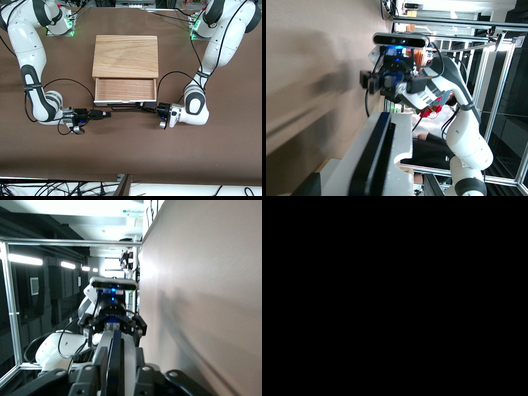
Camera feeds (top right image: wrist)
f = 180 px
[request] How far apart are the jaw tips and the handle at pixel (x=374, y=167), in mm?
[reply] 12 mm
